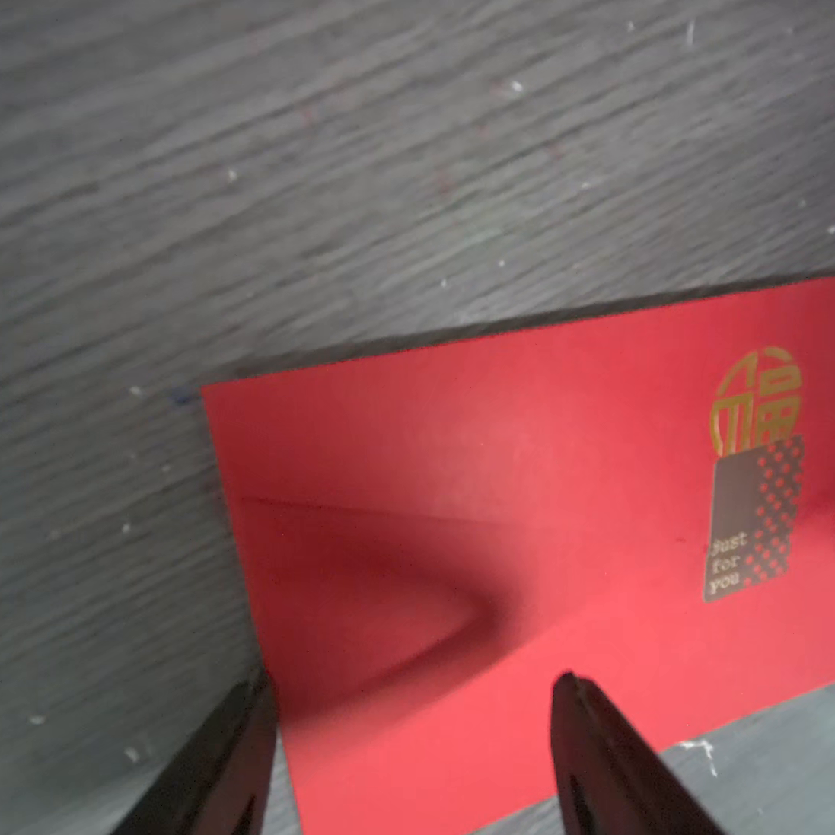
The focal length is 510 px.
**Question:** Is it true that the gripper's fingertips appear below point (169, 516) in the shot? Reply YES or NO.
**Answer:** YES.

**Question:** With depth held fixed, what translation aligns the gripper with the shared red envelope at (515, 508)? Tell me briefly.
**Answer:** 0.022 m to the right and 0.030 m up.

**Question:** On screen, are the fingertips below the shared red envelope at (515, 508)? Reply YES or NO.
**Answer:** YES.

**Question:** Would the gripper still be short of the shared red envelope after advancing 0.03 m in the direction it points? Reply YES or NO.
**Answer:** NO

